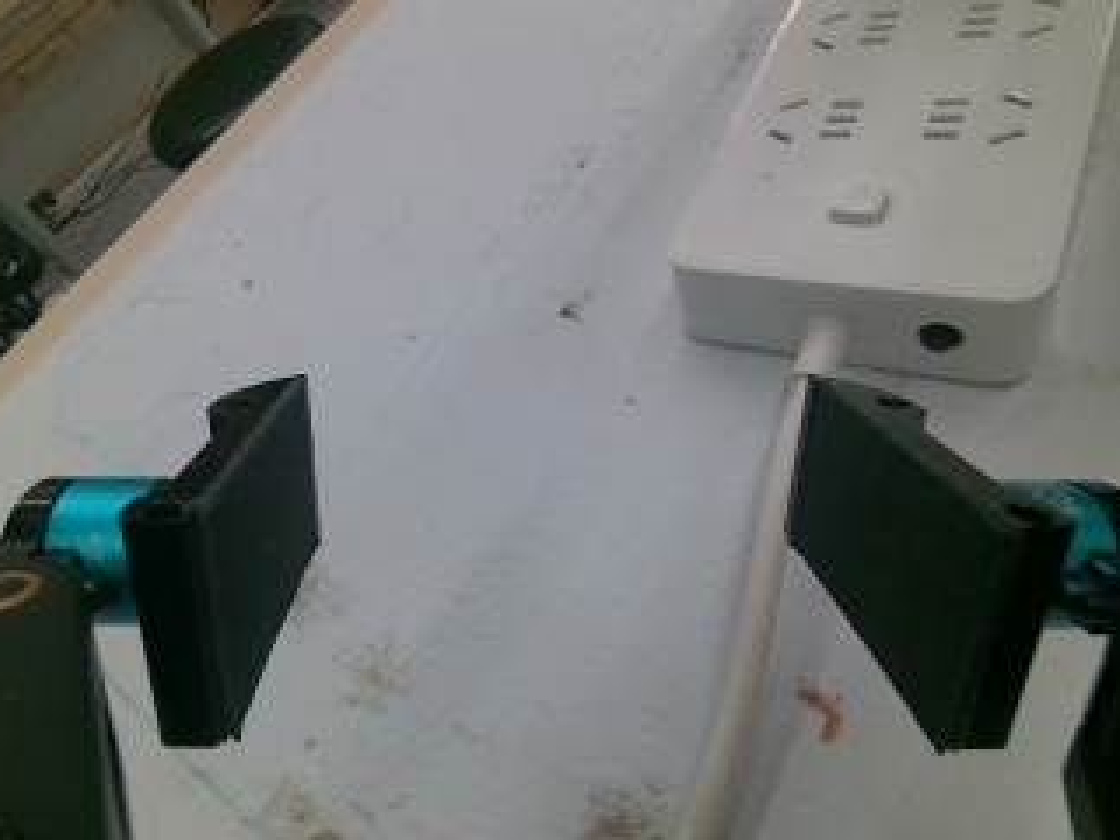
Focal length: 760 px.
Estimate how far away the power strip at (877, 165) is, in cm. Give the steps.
Real span ~ 8.4 cm
Endpoints: (725, 142), (1071, 196)
Span in the image = sqrt((1071 - 725)**2 + (196 - 142)**2) = 350 px
Distance = focal length * real span / span in the image = 760 * 8.4 / 350 = 18.2 cm
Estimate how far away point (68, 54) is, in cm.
168.9
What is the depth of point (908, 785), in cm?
13.9
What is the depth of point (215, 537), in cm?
7.6
